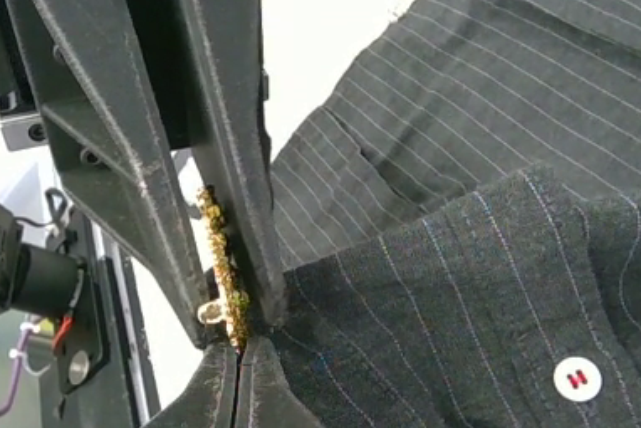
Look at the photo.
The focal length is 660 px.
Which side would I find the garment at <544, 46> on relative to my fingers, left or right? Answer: Right
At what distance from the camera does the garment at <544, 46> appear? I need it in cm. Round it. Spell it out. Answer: Thirty-four centimetres
